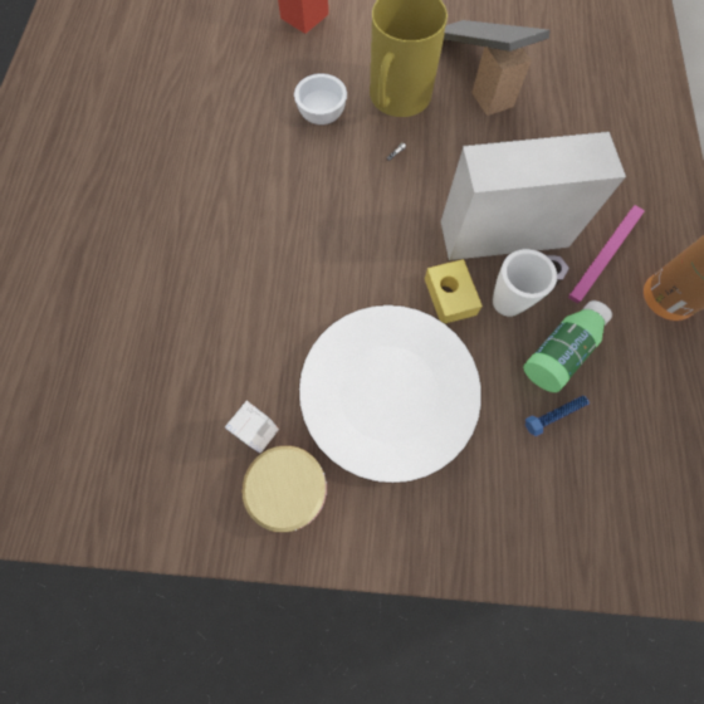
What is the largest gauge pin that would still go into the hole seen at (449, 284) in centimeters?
2.3 centimetres
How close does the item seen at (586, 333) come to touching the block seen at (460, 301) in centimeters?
8.0 centimetres
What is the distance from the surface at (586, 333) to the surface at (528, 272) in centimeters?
9.5 centimetres
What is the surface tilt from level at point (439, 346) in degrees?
28°
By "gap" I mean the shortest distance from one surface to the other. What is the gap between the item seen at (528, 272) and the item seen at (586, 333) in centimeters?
3.8 centimetres
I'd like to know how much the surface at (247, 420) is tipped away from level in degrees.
0°
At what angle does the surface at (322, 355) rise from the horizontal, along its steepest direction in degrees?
28°
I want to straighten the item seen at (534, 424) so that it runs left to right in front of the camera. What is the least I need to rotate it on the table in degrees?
26°
